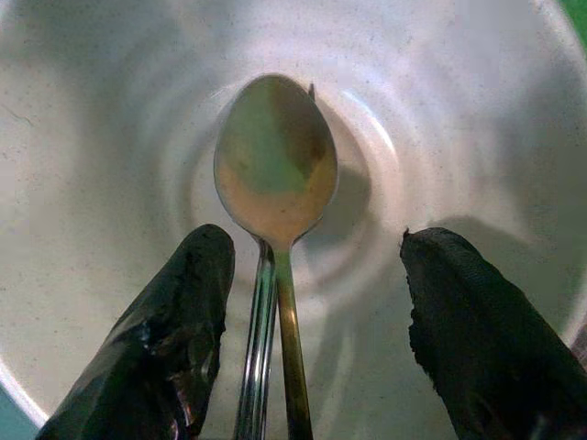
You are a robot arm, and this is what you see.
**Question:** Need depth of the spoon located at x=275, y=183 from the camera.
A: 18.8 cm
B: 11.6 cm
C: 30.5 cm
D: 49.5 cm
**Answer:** B: 11.6 cm

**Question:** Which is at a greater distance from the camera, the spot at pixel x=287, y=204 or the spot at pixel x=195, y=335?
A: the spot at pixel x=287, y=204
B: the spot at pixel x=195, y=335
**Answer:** A: the spot at pixel x=287, y=204

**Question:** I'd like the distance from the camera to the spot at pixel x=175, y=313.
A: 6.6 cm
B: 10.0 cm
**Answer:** A: 6.6 cm

